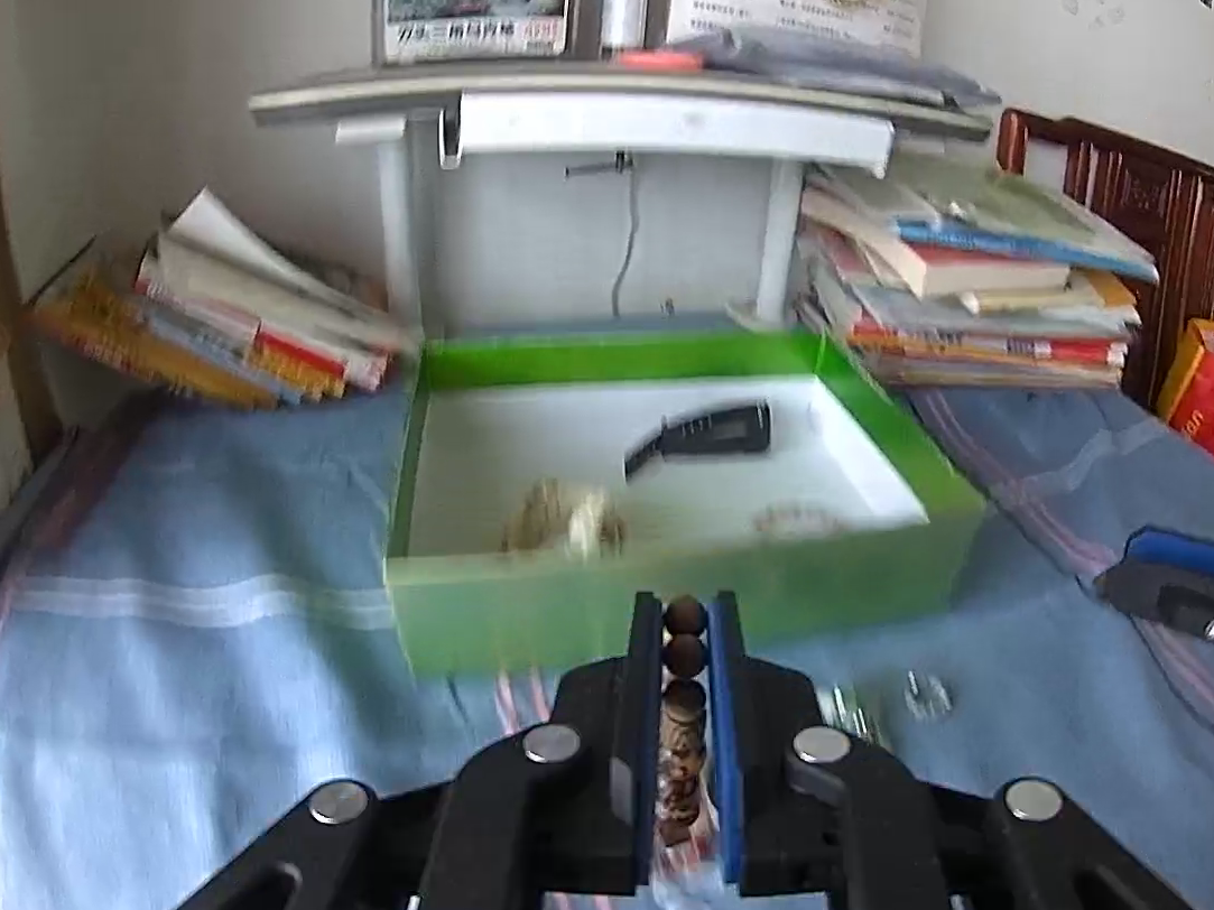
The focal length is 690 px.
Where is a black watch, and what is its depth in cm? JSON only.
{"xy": [703, 434], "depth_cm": 45.1}
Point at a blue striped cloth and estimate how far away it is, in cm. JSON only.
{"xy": [175, 678], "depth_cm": 25.5}
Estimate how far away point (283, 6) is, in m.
0.429
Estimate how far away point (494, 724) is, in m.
0.273
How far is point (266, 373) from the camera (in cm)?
44.4
